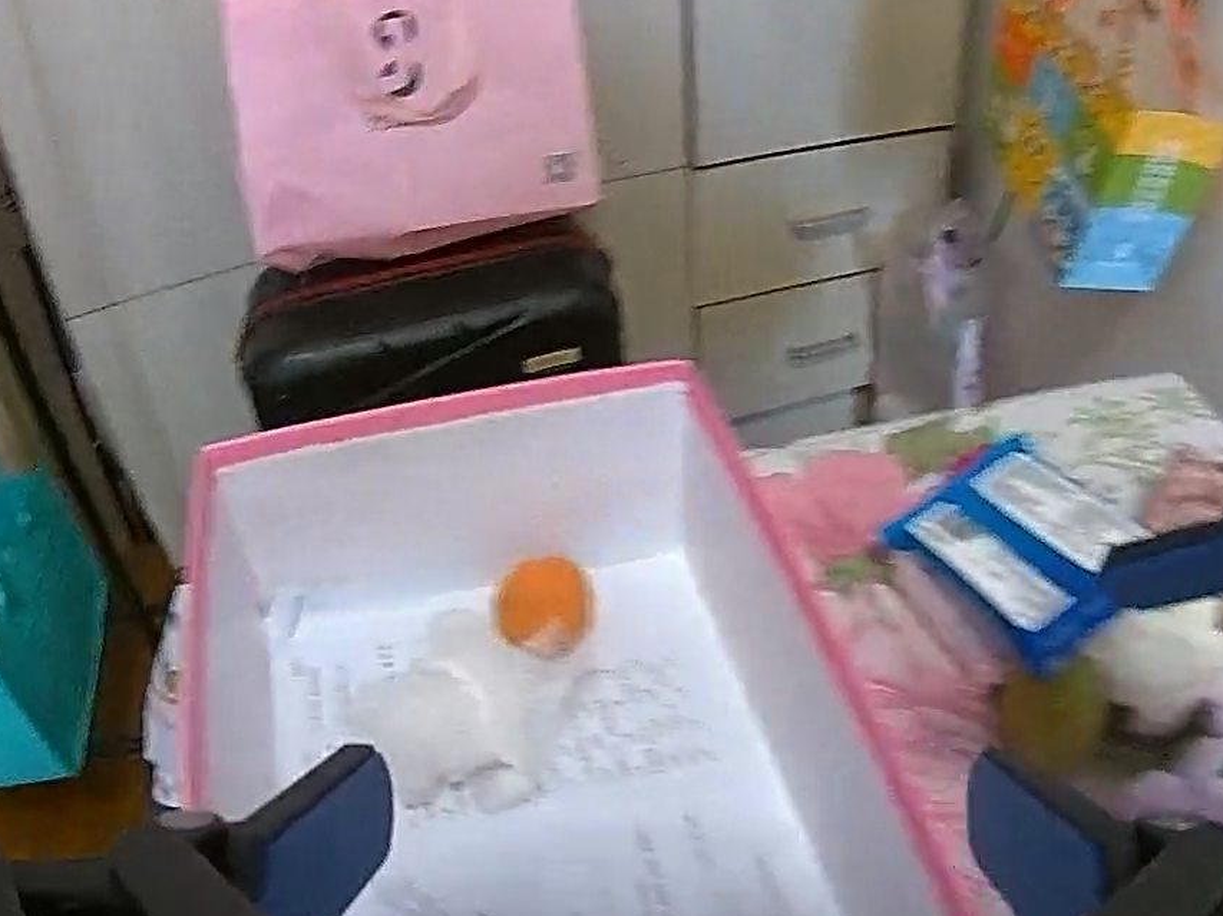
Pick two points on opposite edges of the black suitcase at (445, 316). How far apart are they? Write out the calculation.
Real span ~ 35.9 cm
Edges: (236, 354), (617, 285)
Span in the image = sqrt((617 - 236)**2 + (354 - 285)**2) = 387 px
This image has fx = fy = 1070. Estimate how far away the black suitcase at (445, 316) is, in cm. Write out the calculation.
Distance from the camera = focal length * real span / span in the image = 1070 * 35.9 / 387 = 99.3 cm
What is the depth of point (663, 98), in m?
1.097
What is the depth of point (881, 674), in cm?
46.4
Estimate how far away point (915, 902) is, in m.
0.297
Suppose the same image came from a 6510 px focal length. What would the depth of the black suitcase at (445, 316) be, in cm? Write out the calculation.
Distance from the camera = focal length * real span / span in the image = 6510 * 35.9 / 387 = 603.9 cm
